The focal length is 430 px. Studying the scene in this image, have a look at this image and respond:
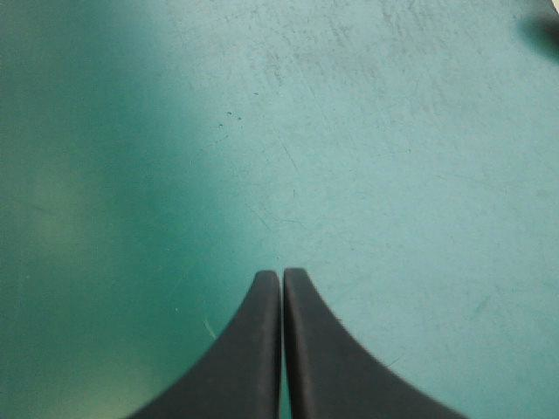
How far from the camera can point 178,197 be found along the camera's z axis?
0.313 m

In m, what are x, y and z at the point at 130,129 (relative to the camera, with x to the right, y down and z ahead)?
(-0.112, -0.045, 0.336)

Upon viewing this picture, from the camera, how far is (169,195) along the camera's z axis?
1.030 ft

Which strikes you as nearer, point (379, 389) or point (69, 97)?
point (379, 389)

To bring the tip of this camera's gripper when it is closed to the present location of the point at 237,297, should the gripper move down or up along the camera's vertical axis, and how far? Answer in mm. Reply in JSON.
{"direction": "down", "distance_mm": 41}

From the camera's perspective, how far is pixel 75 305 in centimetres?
28.8

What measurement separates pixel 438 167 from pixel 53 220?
0.279 metres

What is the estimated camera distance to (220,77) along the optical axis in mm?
351

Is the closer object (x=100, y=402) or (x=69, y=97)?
(x=100, y=402)

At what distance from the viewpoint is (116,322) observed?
0.927 feet

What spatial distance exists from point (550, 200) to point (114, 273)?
307mm

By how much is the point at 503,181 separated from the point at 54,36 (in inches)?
14.86

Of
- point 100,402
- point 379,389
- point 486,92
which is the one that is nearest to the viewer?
point 379,389

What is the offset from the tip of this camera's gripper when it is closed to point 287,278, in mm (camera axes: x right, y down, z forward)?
(1, -9, -10)

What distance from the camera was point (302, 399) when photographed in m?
0.063

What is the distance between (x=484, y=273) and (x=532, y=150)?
10.4cm

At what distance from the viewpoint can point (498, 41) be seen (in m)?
0.358

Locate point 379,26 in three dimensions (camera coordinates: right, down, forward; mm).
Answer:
(87, -136, 365)

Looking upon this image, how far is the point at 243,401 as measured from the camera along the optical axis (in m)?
0.062

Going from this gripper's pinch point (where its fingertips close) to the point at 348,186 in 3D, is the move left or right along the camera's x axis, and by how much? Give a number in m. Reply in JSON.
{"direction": "right", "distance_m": 0.051}

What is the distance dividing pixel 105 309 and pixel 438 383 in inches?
8.48

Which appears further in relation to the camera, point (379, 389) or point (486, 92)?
point (486, 92)

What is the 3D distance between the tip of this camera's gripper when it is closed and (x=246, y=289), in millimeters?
173

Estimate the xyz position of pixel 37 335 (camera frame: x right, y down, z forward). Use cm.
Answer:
(-15.4, 9.6, 28.2)

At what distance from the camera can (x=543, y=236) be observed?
0.981 feet

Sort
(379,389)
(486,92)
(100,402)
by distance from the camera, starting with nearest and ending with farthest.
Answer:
(379,389), (100,402), (486,92)
